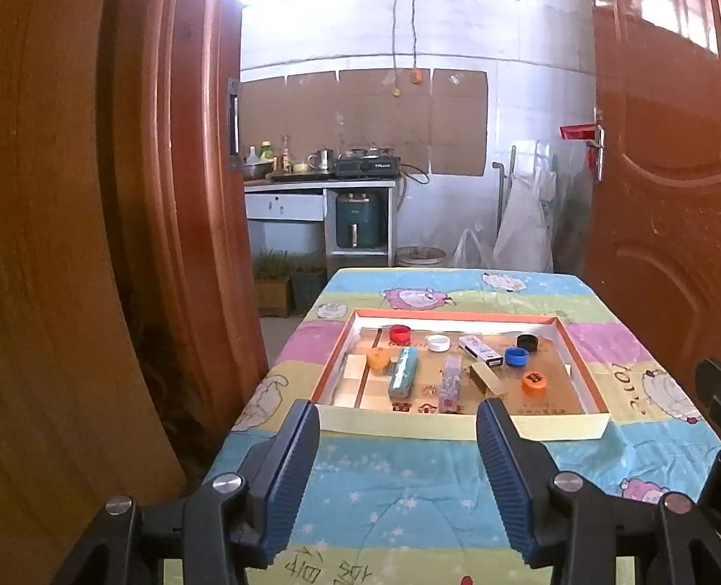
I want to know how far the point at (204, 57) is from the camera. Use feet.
1.0

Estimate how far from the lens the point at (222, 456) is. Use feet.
1.1

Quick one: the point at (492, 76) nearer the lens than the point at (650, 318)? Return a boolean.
False

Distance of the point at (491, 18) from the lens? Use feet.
6.0

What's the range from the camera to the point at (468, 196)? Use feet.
7.2

